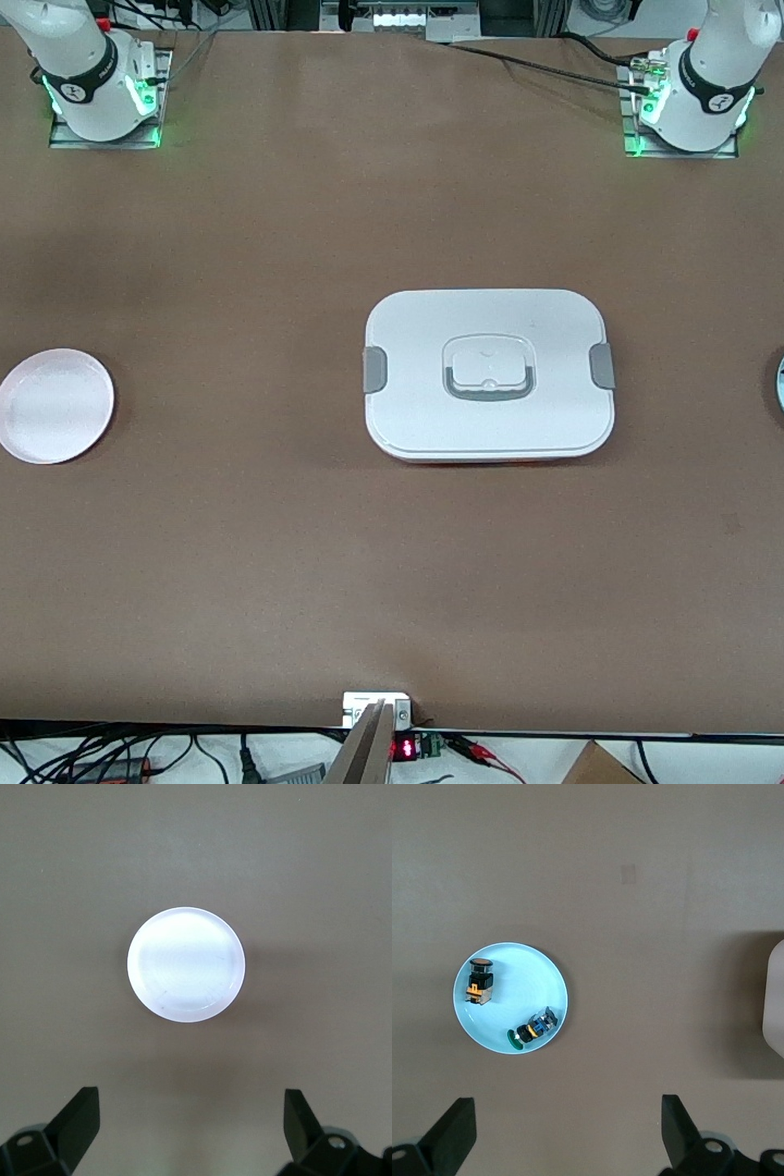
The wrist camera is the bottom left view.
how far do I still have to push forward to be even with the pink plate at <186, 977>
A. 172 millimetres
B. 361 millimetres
B. 361 millimetres
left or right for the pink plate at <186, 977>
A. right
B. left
B. left
